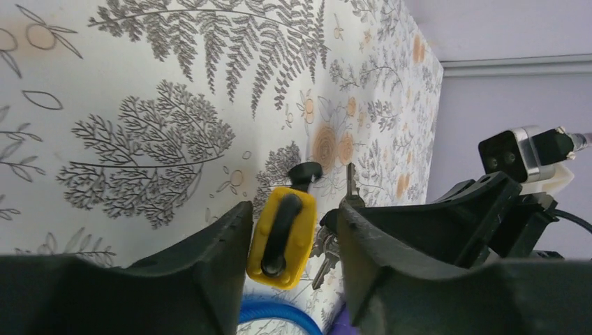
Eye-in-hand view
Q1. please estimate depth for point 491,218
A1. ~7.2 inches

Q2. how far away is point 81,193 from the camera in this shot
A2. ~3.9 inches

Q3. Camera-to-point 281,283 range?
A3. ~5.2 inches

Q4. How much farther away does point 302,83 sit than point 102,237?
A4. ~3.7 inches

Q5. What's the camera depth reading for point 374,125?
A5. ~12.8 inches

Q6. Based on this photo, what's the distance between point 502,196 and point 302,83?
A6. ~5.8 inches

